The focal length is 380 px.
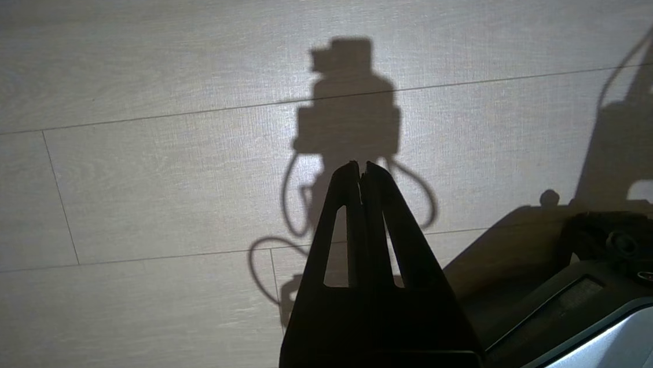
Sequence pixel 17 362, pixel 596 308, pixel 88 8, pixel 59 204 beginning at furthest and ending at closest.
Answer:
pixel 17 362 → pixel 59 204 → pixel 88 8 → pixel 596 308

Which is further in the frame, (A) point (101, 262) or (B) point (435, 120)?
(A) point (101, 262)

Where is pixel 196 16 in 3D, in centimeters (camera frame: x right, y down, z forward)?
(-16.1, -20.7, 46.8)

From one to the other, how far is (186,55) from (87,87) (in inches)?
5.51

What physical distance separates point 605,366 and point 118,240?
57.6 cm

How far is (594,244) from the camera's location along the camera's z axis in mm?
417

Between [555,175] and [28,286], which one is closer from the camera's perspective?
[555,175]

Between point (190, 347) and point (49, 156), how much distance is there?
342 mm

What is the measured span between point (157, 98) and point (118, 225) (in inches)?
7.51

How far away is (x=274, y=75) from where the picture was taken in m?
0.48

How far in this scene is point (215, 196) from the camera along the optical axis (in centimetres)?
51.8

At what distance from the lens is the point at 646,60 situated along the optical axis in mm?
465

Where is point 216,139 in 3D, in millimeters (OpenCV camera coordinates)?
(-146, -58, 501)

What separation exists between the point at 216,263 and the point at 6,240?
1.024ft

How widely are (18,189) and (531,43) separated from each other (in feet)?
2.35

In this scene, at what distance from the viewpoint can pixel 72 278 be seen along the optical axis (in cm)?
55.6

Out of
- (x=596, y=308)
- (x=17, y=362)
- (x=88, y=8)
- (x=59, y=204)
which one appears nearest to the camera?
(x=596, y=308)

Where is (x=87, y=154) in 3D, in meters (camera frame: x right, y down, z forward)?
(-0.325, -0.040, 0.511)

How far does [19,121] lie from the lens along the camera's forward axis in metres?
0.50

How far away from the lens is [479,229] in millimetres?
519

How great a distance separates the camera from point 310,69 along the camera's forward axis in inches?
18.88

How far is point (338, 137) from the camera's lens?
0.50 meters
